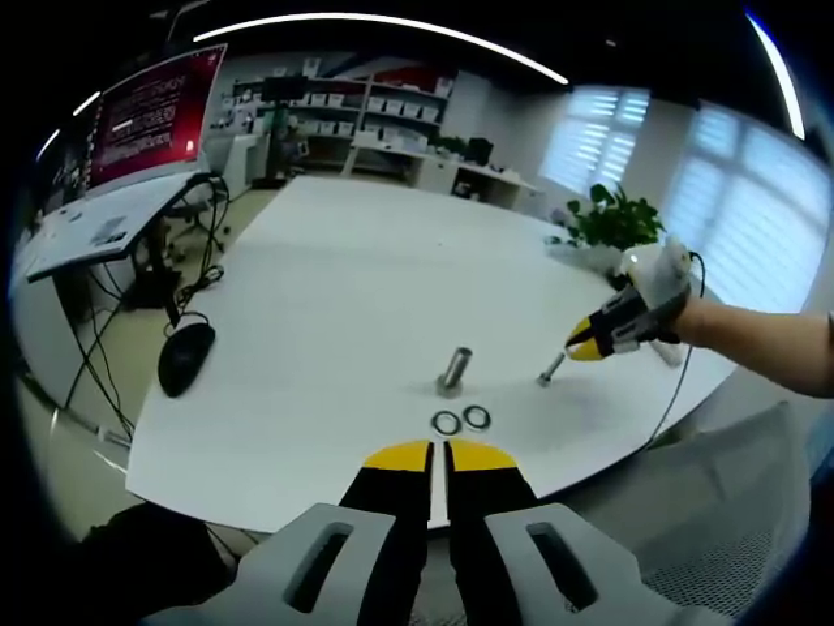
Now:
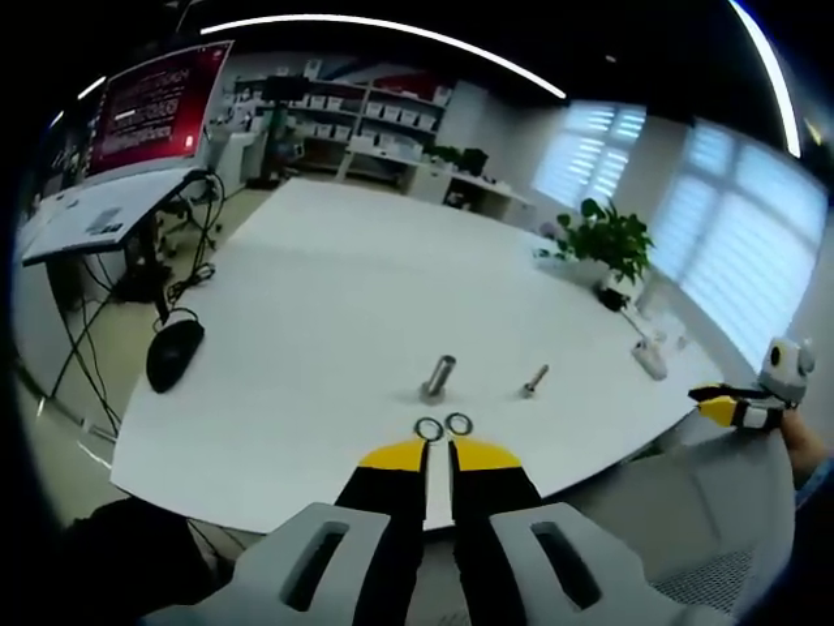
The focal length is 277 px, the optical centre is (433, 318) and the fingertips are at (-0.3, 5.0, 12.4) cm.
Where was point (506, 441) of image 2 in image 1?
[509, 438]
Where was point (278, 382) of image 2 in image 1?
[291, 381]
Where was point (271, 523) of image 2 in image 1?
[278, 525]
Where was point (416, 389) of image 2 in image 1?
[432, 382]
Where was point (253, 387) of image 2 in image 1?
[266, 388]
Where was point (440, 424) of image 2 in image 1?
[457, 417]
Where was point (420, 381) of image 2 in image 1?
[436, 374]
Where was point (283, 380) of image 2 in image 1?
[296, 378]
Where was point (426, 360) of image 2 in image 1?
[441, 353]
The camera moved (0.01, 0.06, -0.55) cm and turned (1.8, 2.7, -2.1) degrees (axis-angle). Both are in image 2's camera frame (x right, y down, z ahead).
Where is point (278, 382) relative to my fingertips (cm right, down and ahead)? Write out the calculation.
Same point in image 1: (291, 381)
Lens distortion: too large to triangulate
Depth by eye ≈ 28.1 cm
Right of the camera ≈ -18.2 cm
Down from the camera ≈ 7.5 cm
From the fingertips = (right, down, depth) - fingertips = (-18.2, 7.5, 28.1) - (-0.3, 5.0, 12.4) = (-17.9, 2.5, 15.7) cm
Between the fingers? no
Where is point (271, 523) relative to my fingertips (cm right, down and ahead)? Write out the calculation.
Same point in image 1: (278, 525)
Lens distortion: too large to triangulate
Depth by eye ≈ 16.1 cm
Right of the camera ≈ -14.3 cm
Down from the camera ≈ 18.1 cm
From the fingertips = (right, down, depth) - fingertips = (-14.3, 18.1, 16.1) - (-0.3, 5.0, 12.4) = (-14.0, 13.1, 3.7) cm
Between the fingers? no
